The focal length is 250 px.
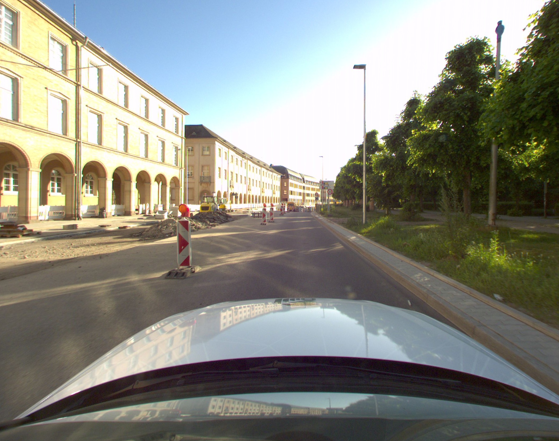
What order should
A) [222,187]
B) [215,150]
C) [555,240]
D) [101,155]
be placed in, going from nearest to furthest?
1. [555,240]
2. [101,155]
3. [215,150]
4. [222,187]

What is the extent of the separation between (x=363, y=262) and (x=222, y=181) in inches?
1842

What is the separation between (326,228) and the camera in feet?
49.8

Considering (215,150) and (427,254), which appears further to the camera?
(215,150)

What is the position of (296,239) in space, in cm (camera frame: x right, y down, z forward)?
(75, 78, 1078)

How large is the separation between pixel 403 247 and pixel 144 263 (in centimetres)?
702

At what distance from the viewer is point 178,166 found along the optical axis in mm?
33894

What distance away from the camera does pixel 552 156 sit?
13.0 m

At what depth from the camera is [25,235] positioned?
12.7 metres

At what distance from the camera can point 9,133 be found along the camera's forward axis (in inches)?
589

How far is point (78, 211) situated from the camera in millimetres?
19685

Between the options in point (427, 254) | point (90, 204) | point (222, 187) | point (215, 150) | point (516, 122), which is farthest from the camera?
point (222, 187)

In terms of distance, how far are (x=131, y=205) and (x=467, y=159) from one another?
1088 inches

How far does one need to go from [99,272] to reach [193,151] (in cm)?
4478

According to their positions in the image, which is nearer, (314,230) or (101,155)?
(314,230)

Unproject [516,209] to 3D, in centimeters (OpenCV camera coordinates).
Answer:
(2606, -119, 2662)

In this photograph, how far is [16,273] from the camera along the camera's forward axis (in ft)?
22.1

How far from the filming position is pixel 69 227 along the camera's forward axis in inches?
596

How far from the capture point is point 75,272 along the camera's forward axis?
6.03 m

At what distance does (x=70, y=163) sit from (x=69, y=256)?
14.1 meters

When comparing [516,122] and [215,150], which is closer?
[516,122]

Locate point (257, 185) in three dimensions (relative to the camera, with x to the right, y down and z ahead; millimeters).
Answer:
(-6512, -10700, 77466)

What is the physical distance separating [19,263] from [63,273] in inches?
132
